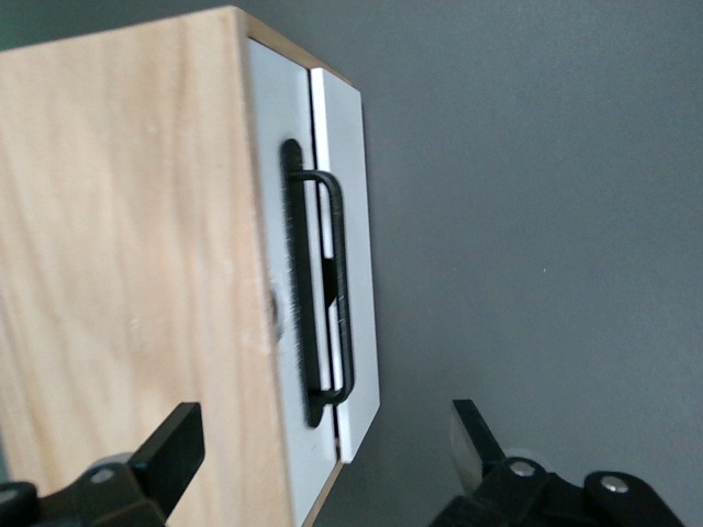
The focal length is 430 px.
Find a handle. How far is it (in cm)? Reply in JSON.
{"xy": [321, 397], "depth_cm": 32.0}
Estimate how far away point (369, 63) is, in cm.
40.4
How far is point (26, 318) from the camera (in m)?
0.32
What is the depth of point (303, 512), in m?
0.30
